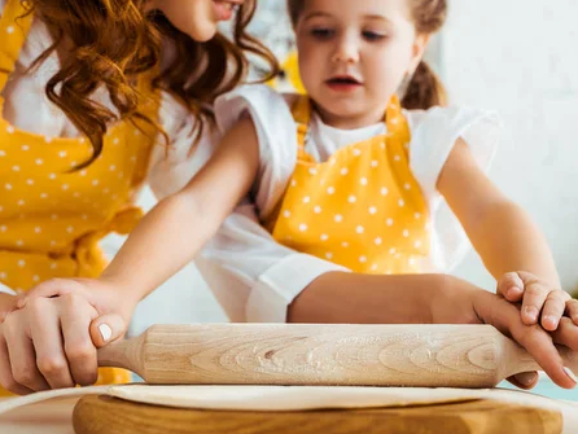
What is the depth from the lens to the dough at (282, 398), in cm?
46.4
